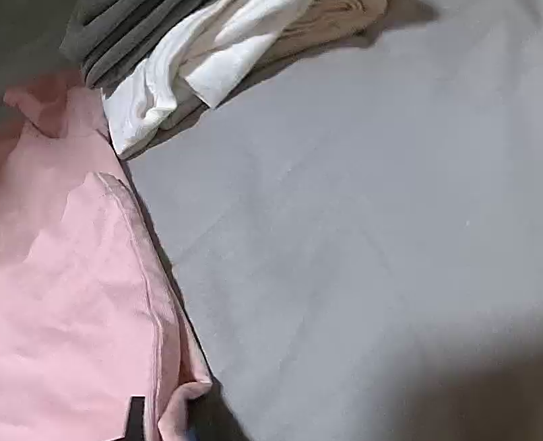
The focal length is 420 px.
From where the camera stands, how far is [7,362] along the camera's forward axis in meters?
0.155

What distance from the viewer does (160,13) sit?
0.202 meters

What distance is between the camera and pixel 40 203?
22.7 centimetres

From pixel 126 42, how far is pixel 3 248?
149 millimetres

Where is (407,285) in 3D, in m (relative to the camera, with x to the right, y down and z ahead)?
(0.041, 0.017, 0.118)

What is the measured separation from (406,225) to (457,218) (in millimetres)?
18

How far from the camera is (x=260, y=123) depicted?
0.198m

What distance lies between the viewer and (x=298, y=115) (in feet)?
0.628

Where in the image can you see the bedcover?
(401, 198)

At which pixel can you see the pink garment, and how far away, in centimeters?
(5, 332), 17.0 centimeters

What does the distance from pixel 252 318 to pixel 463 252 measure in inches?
2.78

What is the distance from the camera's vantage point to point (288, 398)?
4.25 inches

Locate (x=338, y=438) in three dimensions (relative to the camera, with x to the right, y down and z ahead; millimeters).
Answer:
(20, 55, 96)

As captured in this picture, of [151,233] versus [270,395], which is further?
[151,233]

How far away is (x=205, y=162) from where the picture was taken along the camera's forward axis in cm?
19.6

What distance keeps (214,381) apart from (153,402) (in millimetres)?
21

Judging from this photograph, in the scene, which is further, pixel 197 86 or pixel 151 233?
pixel 197 86

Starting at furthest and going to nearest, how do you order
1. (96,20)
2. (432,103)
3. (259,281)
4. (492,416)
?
1. (96,20)
2. (432,103)
3. (259,281)
4. (492,416)

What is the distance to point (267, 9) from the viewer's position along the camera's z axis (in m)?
0.194
